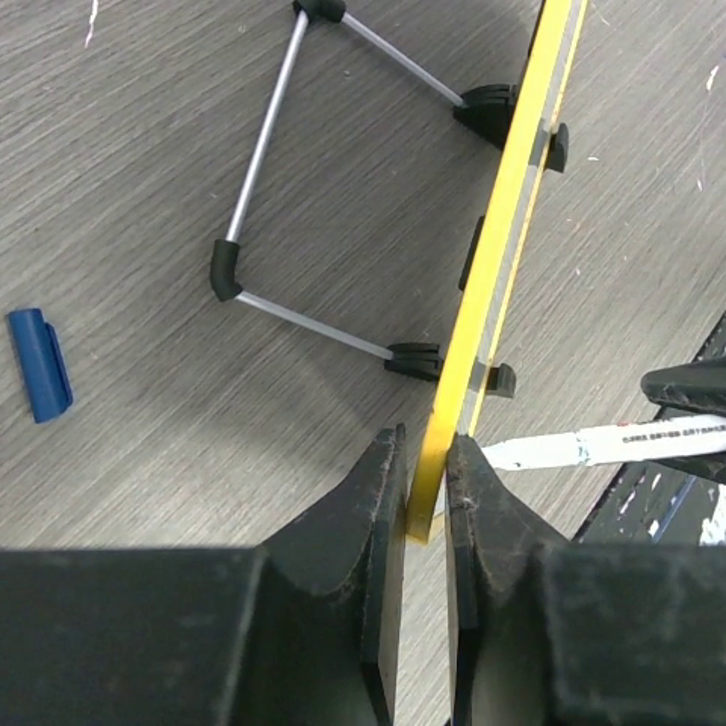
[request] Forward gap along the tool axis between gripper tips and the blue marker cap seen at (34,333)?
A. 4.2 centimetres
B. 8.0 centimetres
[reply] B
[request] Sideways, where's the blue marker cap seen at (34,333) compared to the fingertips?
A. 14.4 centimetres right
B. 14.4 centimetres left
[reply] B
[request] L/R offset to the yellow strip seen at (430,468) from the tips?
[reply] 0.2 centimetres right
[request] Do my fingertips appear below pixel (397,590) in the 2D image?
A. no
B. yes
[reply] A
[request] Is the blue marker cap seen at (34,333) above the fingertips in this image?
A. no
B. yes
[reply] B
